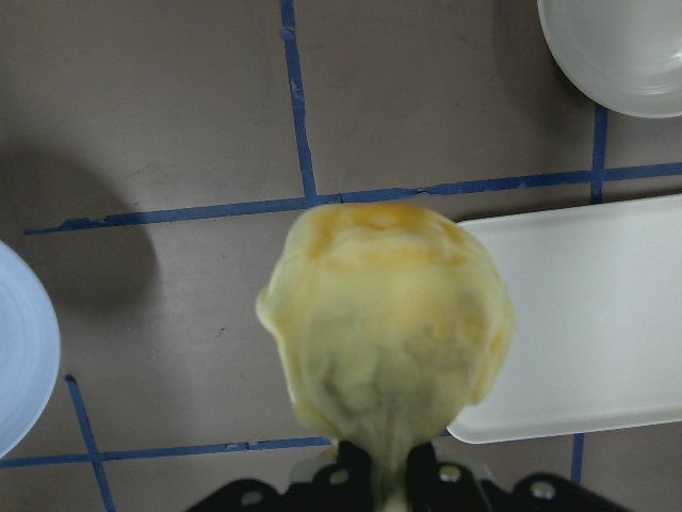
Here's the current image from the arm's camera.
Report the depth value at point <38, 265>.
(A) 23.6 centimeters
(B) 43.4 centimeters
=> (B) 43.4 centimeters
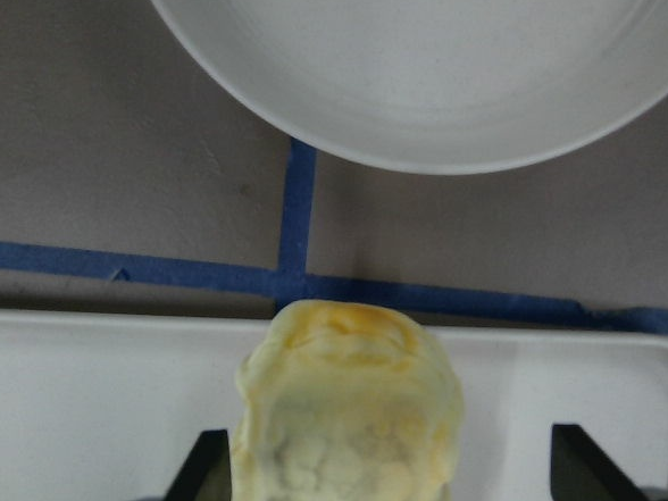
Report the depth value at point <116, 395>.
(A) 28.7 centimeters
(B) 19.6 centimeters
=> (B) 19.6 centimeters
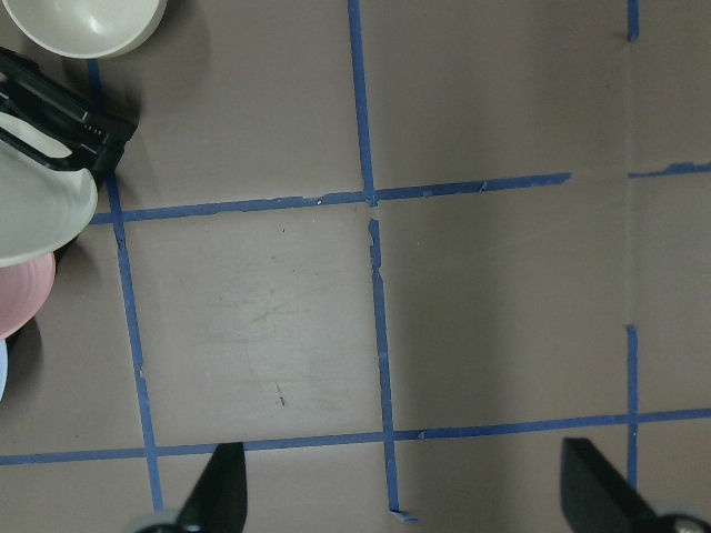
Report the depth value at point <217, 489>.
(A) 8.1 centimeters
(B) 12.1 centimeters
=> (B) 12.1 centimeters
